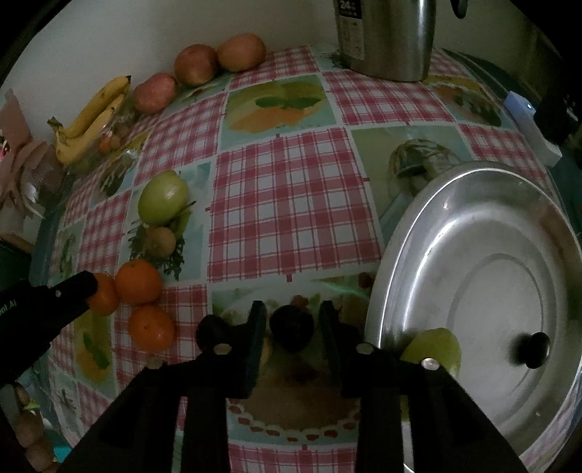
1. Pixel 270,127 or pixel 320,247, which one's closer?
pixel 320,247
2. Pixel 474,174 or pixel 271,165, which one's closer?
pixel 474,174
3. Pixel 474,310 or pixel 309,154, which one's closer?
pixel 474,310
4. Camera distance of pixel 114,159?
25.8 cm
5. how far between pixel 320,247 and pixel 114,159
35.6 cm
